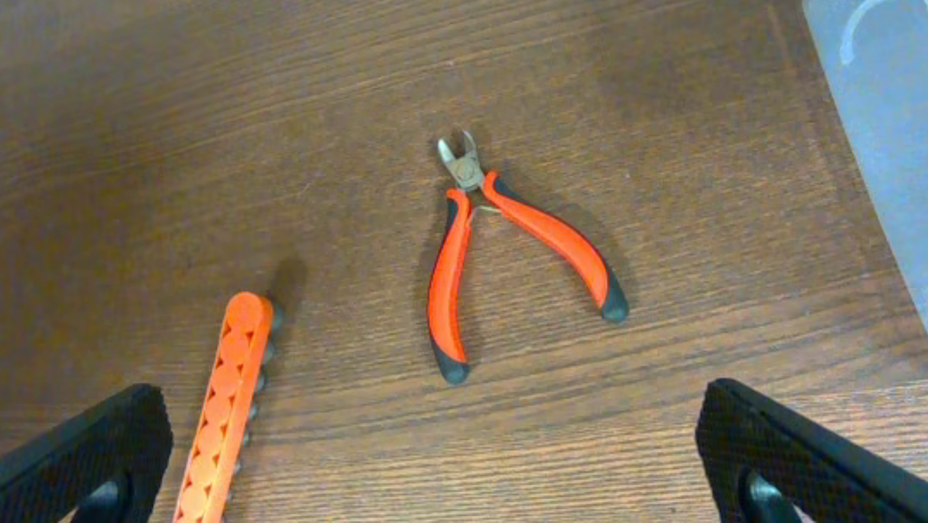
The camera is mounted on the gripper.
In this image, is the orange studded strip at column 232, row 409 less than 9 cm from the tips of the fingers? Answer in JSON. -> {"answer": false}
